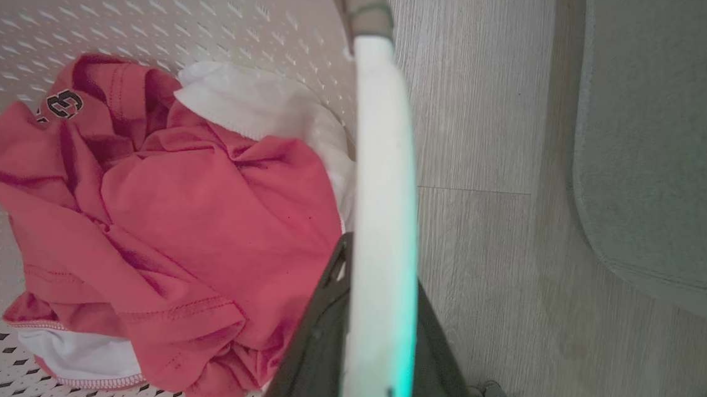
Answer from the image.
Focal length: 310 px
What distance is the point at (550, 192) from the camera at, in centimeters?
Approx. 34.8 centimeters
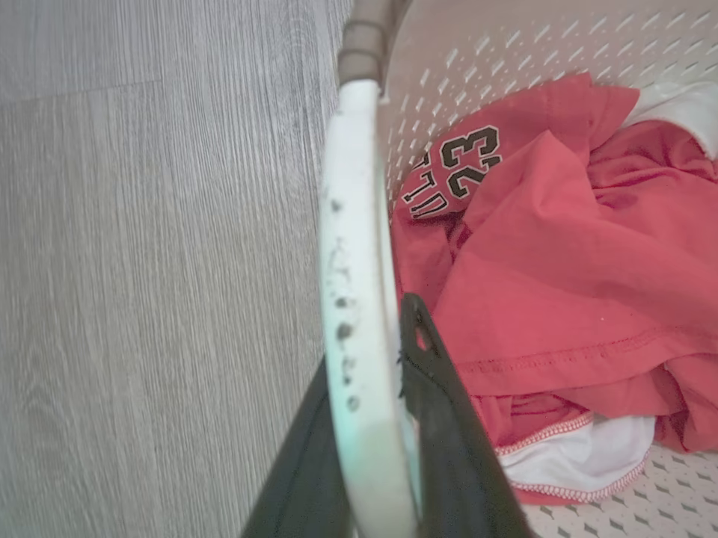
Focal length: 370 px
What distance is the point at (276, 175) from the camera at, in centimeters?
Approx. 28.4 centimeters
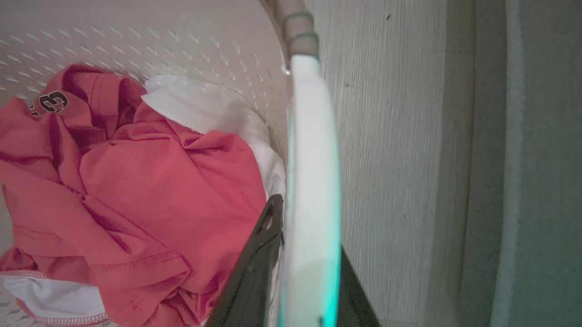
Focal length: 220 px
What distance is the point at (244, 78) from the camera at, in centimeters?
Approx. 15.0 centimeters
